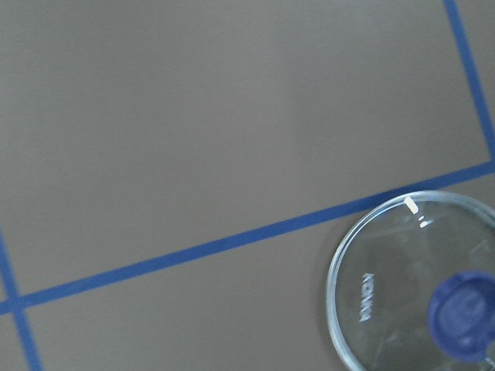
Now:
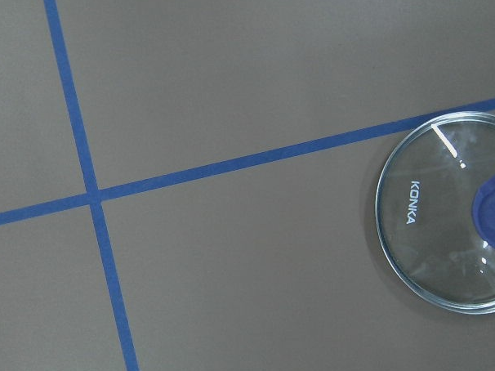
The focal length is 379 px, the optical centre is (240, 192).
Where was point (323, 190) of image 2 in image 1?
[269, 284]
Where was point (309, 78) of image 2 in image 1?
[250, 160]
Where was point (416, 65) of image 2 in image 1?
[368, 140]
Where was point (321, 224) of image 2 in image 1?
[268, 321]
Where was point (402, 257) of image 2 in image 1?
[358, 351]
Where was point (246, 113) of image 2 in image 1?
[180, 203]
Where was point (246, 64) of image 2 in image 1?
[178, 148]
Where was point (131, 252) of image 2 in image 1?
[60, 361]
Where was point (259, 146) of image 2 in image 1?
[196, 239]
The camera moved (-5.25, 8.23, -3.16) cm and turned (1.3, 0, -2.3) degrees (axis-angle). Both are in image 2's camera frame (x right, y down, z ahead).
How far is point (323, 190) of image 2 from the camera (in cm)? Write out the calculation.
Match in image 1: (269, 284)
Lens distortion: small
Without the rotation = (269, 284) rotated by (-1.3, 0, 2.3) degrees = (265, 294)
Parallax in y = 294 − 190 = 104 px
Pixels from centre = 294 − 192 = 102 px
Depth = (focal length × move down − pixels from centre × move ahead) / parallax = (379 × 8.23 − 102 × (-3.16)) / 104 = (3119.17 − (-322.32)) / 104 = 3441.49 / 104 = 33.1 cm
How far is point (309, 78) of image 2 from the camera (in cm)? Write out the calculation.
Match in image 1: (250, 160)
Lens distortion: small
Without the rotation = (250, 160) rotated by (-1.3, 0, 2.3) degrees = (251, 169)
Parallax in y = 169 − 78 = 91 px
Pixels from centre = 169 − 192 = -23 px
Depth = (focal length × move down − pixels from centre × move ahead) / parallax = (379 × 8.23 − (-23) × (-3.16)) / 91 = (3119.17 − 72.68) / 91 = 3046.49 / 91 = 33.5 cm
